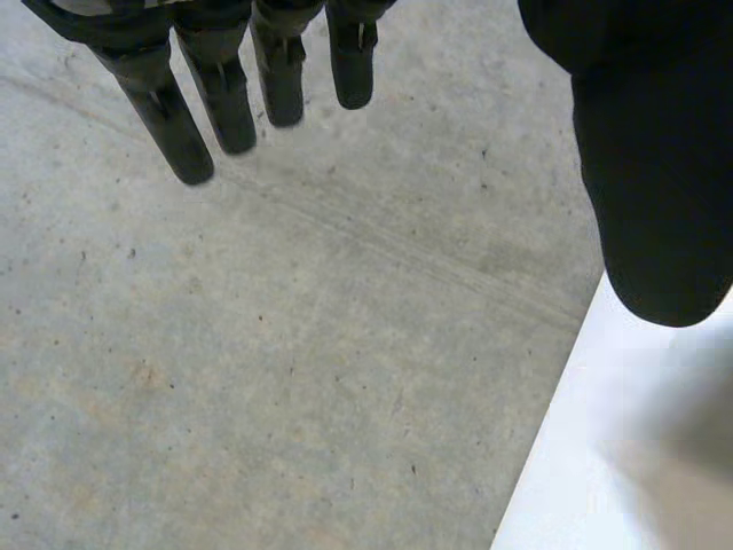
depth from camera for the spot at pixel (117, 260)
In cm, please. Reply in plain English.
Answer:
The camera sees the spot at pixel (117, 260) at a depth of 51.7 cm.
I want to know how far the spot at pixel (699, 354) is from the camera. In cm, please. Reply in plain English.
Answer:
The depth of the spot at pixel (699, 354) is 28.3 cm.
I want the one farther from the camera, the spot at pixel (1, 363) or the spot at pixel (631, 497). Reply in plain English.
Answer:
Of the two, the spot at pixel (1, 363) and the spot at pixel (631, 497), the farther is the spot at pixel (1, 363).
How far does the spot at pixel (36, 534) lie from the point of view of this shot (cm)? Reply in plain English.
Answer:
From the lens, the spot at pixel (36, 534) is about 48.4 cm away.
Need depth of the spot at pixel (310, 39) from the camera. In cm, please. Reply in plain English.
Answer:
From where the picture was taken, the spot at pixel (310, 39) is about 53.8 cm away.
